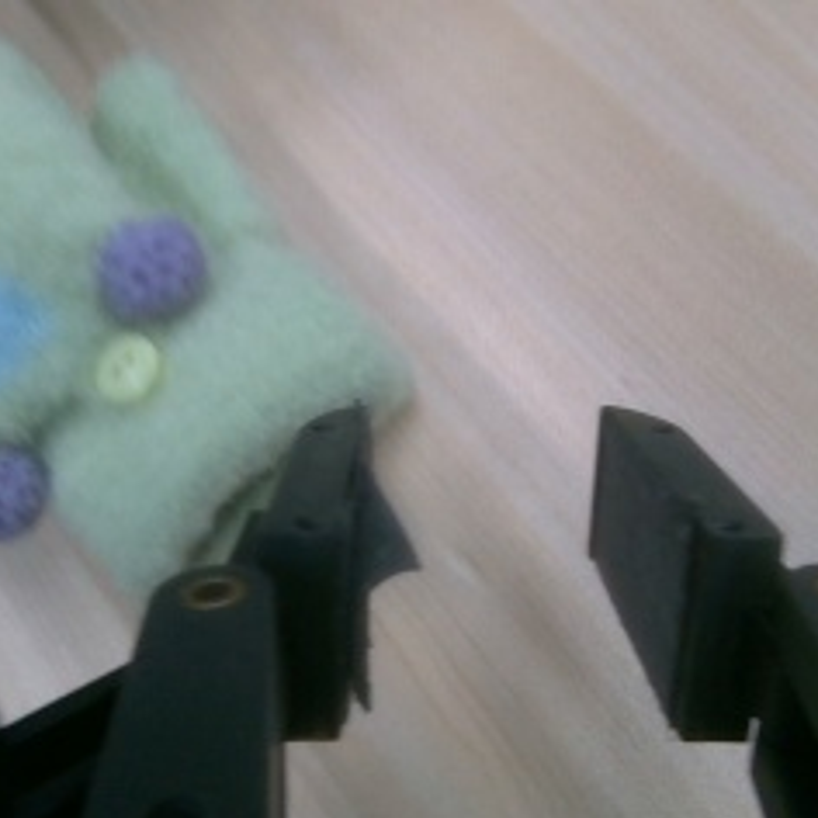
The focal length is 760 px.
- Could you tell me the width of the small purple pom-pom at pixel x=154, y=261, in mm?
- approximately 15 mm
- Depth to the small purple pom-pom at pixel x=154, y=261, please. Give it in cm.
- approximately 11.5 cm
